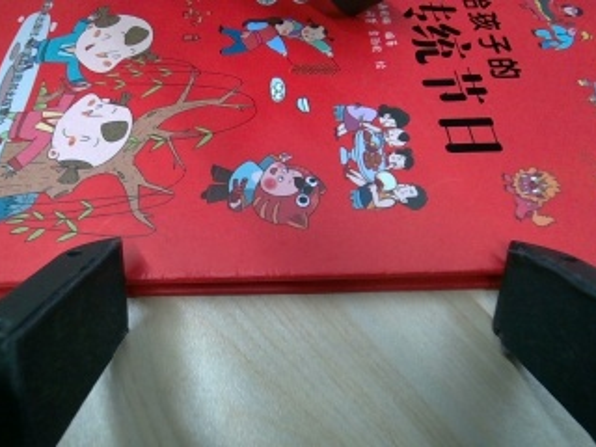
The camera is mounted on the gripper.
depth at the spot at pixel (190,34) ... 0.134 m.
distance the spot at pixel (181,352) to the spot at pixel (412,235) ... 0.061 m.
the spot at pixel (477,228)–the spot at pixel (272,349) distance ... 0.055 m.
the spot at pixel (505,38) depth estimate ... 0.133 m.
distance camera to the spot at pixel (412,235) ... 0.094 m.
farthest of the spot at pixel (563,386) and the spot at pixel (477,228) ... The spot at pixel (477,228).
